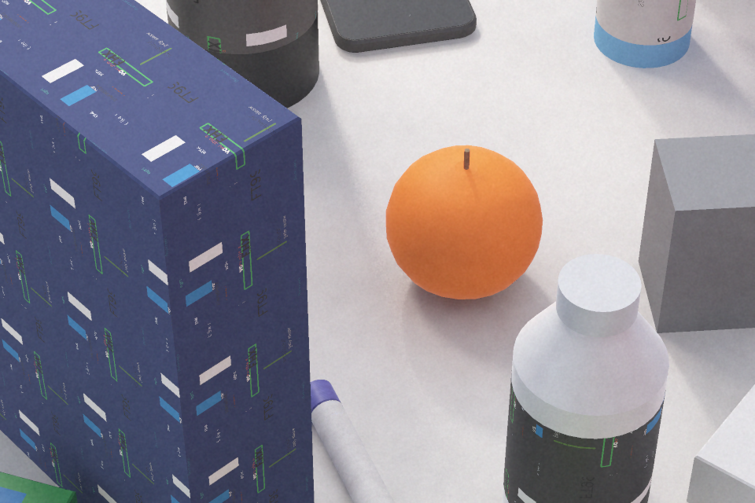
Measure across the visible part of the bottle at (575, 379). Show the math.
Real size ≈ 5.7 cm
Edge pixels: (511, 375), (665, 386)
Size in the image = √((665 - 511)² + (386 - 375)²) = 154 px
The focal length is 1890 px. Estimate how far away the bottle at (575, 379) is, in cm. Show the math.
Distance = focal length · real size / size in the image = 1890 · 5.7 / 154 = 70.0 cm
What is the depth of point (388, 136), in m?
0.944
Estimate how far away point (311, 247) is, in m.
0.886
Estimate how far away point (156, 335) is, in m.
0.629
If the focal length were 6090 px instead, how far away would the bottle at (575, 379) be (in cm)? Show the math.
Distance = focal length · real size / size in the image = 6090 · 5.7 / 154 = 225.4 cm
